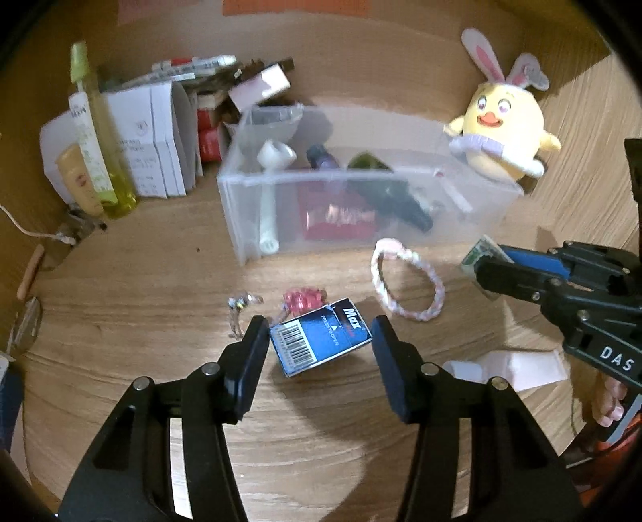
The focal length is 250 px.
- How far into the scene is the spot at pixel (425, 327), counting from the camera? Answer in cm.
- approx. 16 centimeters
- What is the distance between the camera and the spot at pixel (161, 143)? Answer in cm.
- approx. 19 centimeters
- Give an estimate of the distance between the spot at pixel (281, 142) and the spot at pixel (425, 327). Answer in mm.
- approx. 243 millimeters
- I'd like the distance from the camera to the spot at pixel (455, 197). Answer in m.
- approx. 0.17 meters
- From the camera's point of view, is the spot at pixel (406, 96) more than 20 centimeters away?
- yes
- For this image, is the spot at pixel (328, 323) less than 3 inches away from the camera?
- no
